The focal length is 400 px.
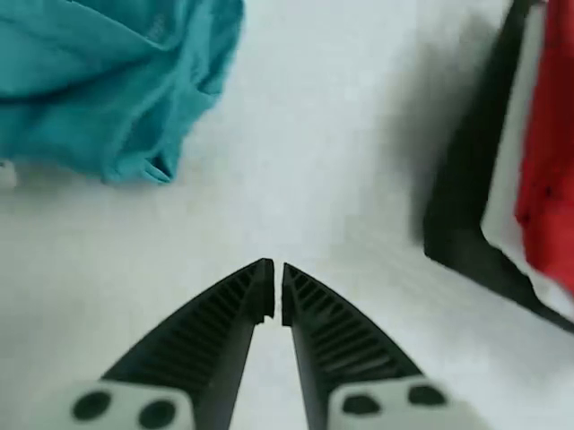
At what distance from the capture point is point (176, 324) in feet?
0.32

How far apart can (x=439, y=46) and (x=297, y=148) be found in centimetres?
10.5

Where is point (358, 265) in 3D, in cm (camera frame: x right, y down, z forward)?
(3.3, 2.7, 21.3)

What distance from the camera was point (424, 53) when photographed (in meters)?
0.23

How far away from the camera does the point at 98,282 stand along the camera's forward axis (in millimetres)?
187

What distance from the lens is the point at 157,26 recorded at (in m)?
0.17

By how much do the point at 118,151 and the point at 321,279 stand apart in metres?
0.11

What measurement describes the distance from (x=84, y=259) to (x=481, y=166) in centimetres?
19.2

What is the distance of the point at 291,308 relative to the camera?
0.12m

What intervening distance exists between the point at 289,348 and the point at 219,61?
146mm

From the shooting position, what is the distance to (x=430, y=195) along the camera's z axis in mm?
225

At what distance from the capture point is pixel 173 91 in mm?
176

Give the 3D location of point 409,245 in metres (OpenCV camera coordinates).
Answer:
(0.062, 0.016, 0.220)

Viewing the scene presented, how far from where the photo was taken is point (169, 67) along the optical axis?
6.85 inches

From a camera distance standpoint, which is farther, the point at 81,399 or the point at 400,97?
the point at 400,97

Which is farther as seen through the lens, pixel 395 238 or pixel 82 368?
pixel 395 238

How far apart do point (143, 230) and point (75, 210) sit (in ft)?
0.10

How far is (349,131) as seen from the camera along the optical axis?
0.22 meters

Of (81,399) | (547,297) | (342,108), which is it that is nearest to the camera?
(81,399)

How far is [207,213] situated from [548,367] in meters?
0.21

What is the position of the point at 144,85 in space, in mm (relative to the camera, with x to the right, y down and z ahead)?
(-64, -55, 171)

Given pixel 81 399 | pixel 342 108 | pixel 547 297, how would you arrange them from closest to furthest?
pixel 81 399, pixel 547 297, pixel 342 108
